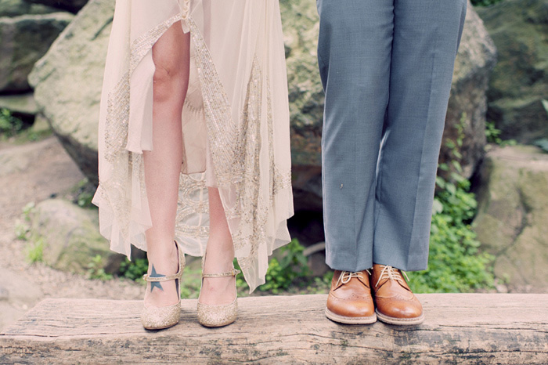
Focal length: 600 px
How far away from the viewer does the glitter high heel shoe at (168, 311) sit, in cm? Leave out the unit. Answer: 124
